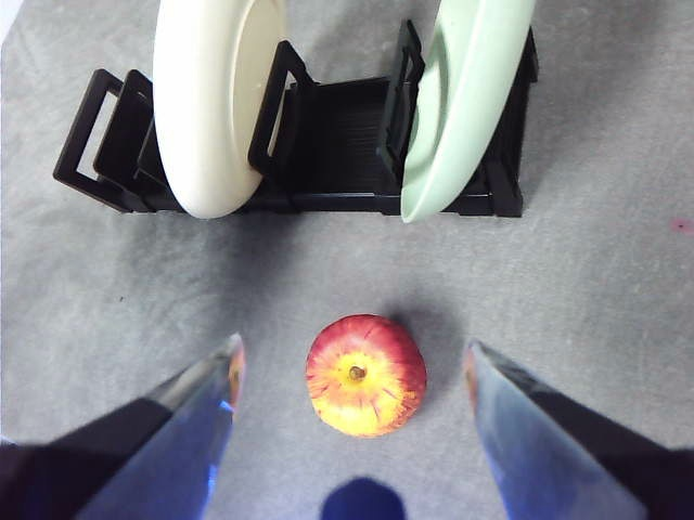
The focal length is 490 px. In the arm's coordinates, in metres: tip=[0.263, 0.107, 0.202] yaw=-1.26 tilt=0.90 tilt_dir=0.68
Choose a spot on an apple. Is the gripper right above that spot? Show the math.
Apple: at (364, 375)
Spot straight below the gripper: (483, 431)
Offset right in the image ~ -0.053 m
Offset up in the image ~ 0.025 m
Image right, in the arm's axes = (cos(yaw), sin(yaw)) = (cos(-1.26), sin(-1.26)) = (0.306, -0.952)
Image up, in the arm's axes = (-sin(yaw), cos(yaw)) = (0.952, 0.306)
Move = offset right * image right + offset up * image up = -0.053 * (0.306, -0.952) + 0.025 * (0.952, 0.306) = (0.008, 0.058) m
Goal = tip + move = (0.263, 0.107) + (0.008, 0.058) = (0.271, 0.165) m
Length of the move = sqrt(0.008**2 + 0.058**2) = 0.059 m
Lined up (within 0.02 m)? 0.059 >= 0.02, so no
